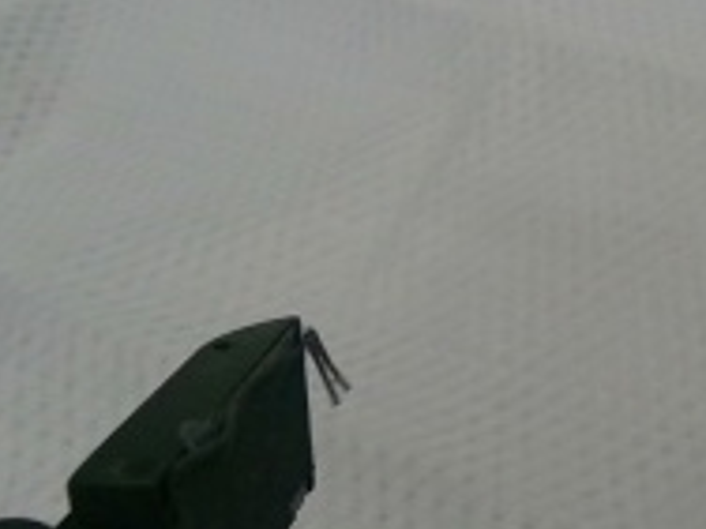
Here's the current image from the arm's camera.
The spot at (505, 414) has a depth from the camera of 0.204 m.
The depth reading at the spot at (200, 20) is 0.332 m.
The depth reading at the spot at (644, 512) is 0.180 m.
